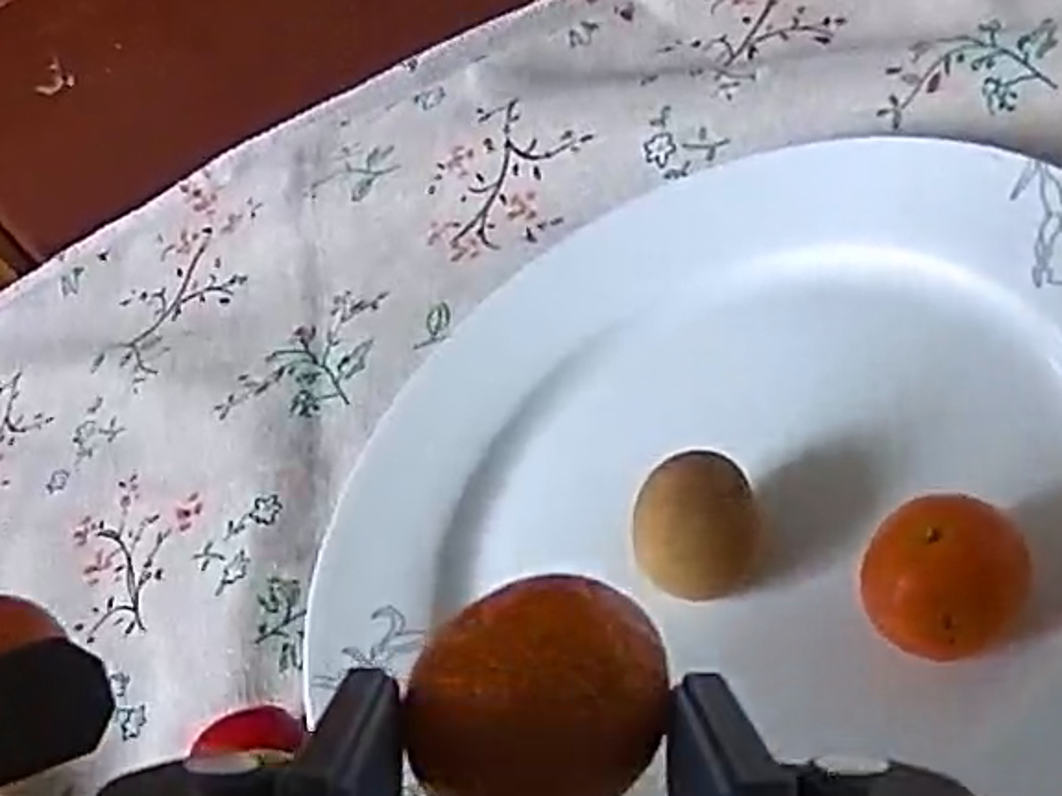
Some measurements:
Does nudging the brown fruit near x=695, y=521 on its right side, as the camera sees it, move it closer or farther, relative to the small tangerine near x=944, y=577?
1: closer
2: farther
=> 2
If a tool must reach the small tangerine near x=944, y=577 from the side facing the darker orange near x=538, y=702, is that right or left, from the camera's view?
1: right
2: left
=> 2
